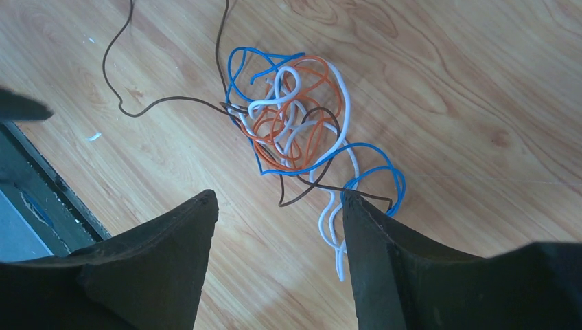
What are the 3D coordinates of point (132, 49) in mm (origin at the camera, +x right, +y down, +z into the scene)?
(-142, -104, 267)

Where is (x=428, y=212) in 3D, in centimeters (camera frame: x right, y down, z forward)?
(9.0, 3.2, 18.7)

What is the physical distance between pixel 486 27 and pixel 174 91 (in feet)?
0.750

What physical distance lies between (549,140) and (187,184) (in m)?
0.270

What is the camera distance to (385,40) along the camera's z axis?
6.71 inches

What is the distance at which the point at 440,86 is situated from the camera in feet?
0.539

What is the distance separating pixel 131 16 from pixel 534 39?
0.951ft

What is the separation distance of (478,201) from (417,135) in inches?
2.06

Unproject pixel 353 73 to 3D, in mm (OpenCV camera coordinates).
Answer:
(41, -56, 184)

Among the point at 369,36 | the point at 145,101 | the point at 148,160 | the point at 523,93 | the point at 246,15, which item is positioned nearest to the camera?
the point at 523,93

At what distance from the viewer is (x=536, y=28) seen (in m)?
0.139

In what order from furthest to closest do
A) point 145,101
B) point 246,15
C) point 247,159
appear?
point 145,101 > point 247,159 > point 246,15

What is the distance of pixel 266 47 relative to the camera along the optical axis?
0.206 metres

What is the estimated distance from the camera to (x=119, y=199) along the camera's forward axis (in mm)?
347

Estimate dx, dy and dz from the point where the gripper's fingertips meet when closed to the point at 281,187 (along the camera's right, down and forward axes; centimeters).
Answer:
(0.1, 0.1, 8.5)

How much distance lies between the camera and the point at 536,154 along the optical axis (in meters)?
0.153

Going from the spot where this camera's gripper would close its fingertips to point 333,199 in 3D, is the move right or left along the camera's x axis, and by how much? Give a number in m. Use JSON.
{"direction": "right", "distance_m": 0.039}

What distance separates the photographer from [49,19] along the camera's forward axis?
312mm

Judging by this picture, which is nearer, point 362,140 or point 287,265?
point 362,140

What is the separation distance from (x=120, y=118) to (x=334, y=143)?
231mm

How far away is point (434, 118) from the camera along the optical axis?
170 mm

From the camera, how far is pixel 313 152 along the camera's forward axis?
211mm

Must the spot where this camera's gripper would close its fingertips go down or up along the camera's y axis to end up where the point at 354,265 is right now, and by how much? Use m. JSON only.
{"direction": "down", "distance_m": 0.023}

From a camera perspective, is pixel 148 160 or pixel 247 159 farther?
pixel 148 160

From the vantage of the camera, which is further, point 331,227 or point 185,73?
point 185,73

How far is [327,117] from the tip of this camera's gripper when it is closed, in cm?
7.6

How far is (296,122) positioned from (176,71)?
11.9cm
